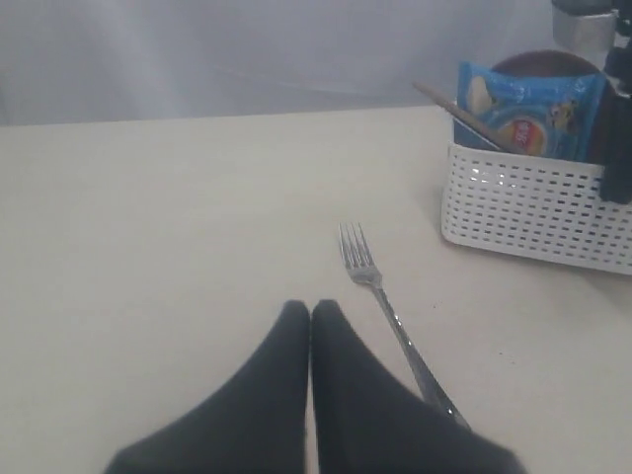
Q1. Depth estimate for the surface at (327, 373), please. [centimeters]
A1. 8.1 centimeters.

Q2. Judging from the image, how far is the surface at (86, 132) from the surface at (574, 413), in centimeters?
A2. 57.5 centimeters.

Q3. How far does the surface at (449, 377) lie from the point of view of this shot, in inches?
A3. 12.6 inches.

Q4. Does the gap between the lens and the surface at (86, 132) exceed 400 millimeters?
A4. Yes.

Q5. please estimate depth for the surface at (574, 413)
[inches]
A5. 12.0 inches.

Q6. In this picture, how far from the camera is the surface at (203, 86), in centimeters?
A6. 72.1 centimeters.

